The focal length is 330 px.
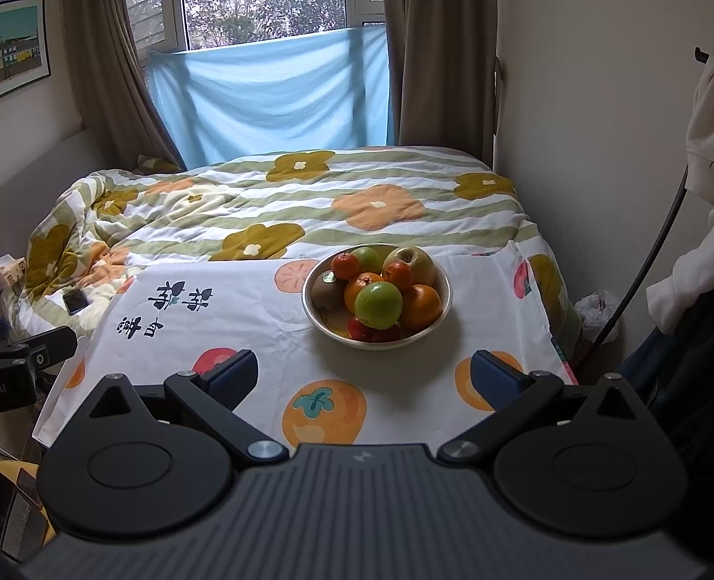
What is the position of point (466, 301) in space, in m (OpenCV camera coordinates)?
(0.150, 0.040, 0.457)

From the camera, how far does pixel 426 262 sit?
0.434m

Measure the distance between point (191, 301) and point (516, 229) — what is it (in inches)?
32.41

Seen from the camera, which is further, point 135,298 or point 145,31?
point 145,31

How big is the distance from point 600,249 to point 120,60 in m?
2.209

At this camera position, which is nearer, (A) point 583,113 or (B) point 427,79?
(A) point 583,113

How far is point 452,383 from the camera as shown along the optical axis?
14.10 inches

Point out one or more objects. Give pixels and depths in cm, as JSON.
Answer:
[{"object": "white fruit-print cloth", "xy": [268, 330], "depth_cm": 43.4}, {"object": "pale bowl", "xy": [410, 337], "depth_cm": 37.0}, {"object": "yellow-green apple", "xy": [413, 264], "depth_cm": 42.9}, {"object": "kiwi", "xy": [327, 291], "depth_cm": 43.2}, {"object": "green apple", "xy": [378, 304], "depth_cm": 36.5}]

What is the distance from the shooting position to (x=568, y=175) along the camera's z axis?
0.906m

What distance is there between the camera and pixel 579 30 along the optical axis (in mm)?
622

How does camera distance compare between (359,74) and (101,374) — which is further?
(359,74)

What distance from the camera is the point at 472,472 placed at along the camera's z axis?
0.050 meters

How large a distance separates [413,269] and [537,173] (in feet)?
3.214

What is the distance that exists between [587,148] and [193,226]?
4.269 feet

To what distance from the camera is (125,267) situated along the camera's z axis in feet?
2.954

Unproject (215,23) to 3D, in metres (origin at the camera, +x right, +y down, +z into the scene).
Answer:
(-0.738, -1.277, 1.213)

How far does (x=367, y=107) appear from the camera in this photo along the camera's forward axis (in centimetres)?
157.4

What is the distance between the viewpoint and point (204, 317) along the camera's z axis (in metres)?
0.457
